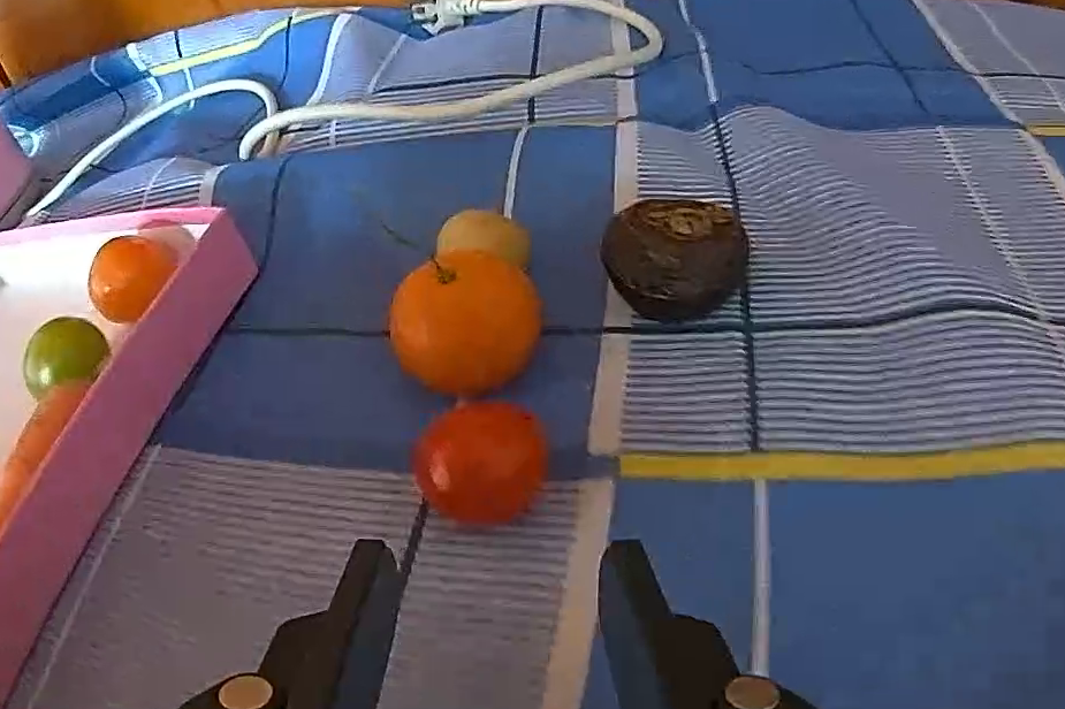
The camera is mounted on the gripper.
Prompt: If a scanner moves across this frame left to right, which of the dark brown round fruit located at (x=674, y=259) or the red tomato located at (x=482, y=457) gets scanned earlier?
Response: the red tomato

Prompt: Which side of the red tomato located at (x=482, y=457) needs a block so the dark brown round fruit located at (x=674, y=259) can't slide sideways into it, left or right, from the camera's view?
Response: right

